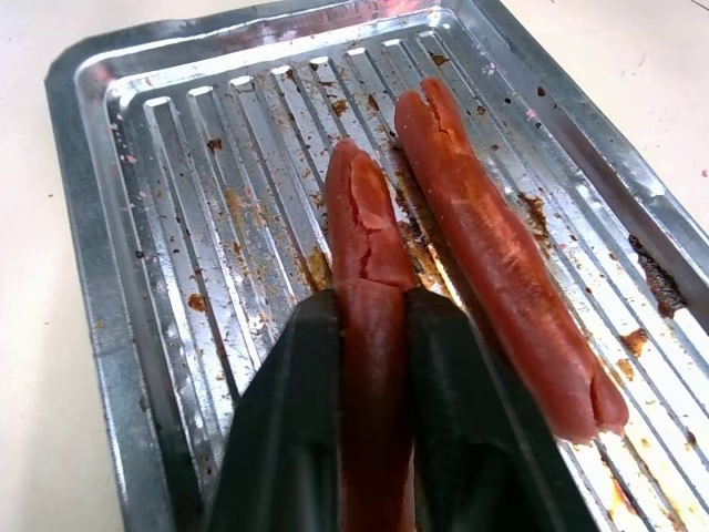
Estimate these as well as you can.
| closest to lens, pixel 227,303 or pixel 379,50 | pixel 227,303 |
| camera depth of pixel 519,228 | 10.6 cm |
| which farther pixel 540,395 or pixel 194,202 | pixel 194,202 |
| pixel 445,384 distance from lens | 6.4 cm |
